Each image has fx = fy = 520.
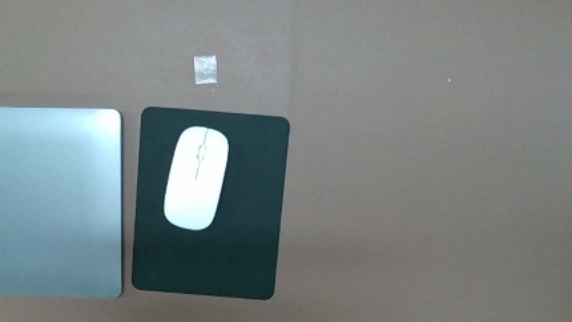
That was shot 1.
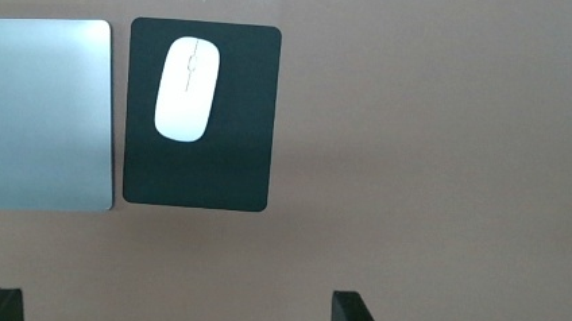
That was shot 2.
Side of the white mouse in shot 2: left.
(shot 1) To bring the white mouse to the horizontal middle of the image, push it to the right.
